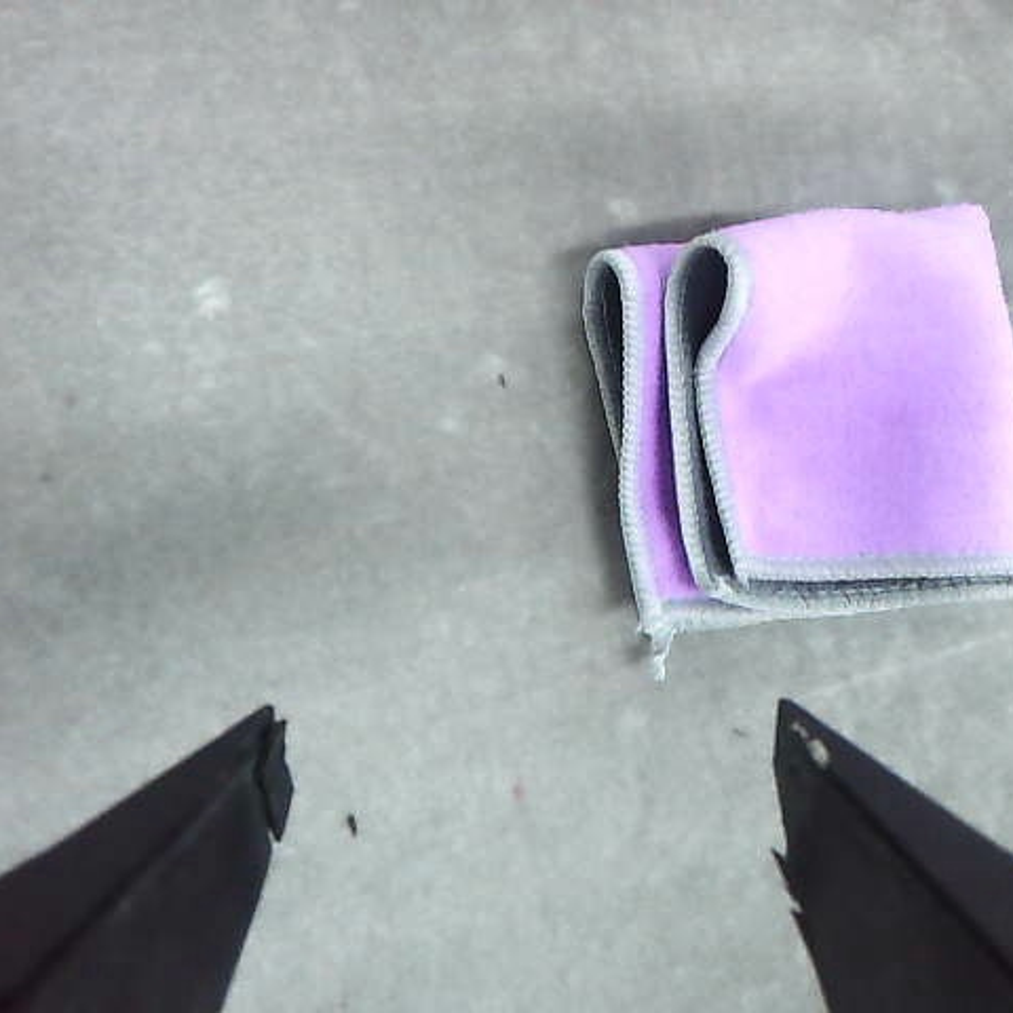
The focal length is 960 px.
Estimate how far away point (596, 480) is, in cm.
28.3
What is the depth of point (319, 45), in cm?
28.0
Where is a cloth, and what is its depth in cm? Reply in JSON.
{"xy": [809, 370], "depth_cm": 28.3}
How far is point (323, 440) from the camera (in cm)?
25.8
